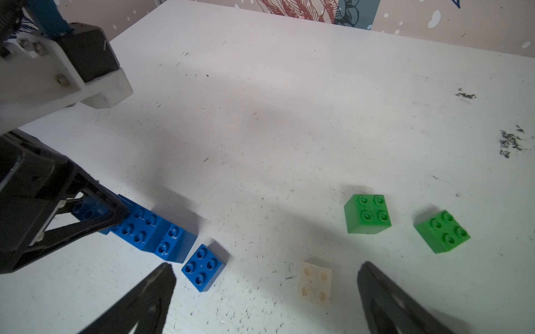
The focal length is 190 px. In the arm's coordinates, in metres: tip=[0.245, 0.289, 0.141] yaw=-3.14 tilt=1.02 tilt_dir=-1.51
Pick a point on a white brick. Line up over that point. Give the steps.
White brick: at (316, 281)
Spot straight below the gripper: (278, 282)
Error right in the image ≈ 0.038 m
Error up in the image ≈ 0.000 m
Image right, in the arm's axes = (cos(yaw), sin(yaw)) = (cos(-3.14), sin(-3.14)) = (-1.000, -0.002)
Image up, in the arm's axes = (-sin(yaw), cos(yaw)) = (0.002, -1.000)
Move = error right · image right + error up · image up = 0.038 · (-1.000, -0.002) + 0.000 · (0.002, -1.000) = (-0.038, 0.000) m
Goal = tip + move = (0.245, 0.289) + (-0.038, 0.000) = (0.207, 0.289) m
Distance to move = √((-0.038)² + 0.000²) = 0.038 m
Already lined up (within 0.02 m)? 0.038 ≥ 0.02, so no
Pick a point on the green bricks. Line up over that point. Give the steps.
Green bricks: at (367, 213)
Spot straight below the gripper: (278, 282)
Error right in the image ≈ 0.095 m
Error up in the image ≈ 0.057 m
Image right, in the arm's axes = (cos(yaw), sin(yaw)) = (cos(-3.14), sin(-3.14)) = (-1.000, -0.002)
Image up, in the arm's axes = (-sin(yaw), cos(yaw)) = (0.002, -1.000)
Move = error right · image right + error up · image up = 0.095 · (-1.000, -0.002) + 0.057 · (0.002, -1.000) = (-0.095, -0.057) m
Goal = tip + move = (0.245, 0.289) + (-0.095, -0.057) = (0.150, 0.232) m
Distance to move = √((-0.095)² + (-0.057)²) = 0.111 m
Already lined up (within 0.02 m)? 0.111 ≥ 0.02, so no
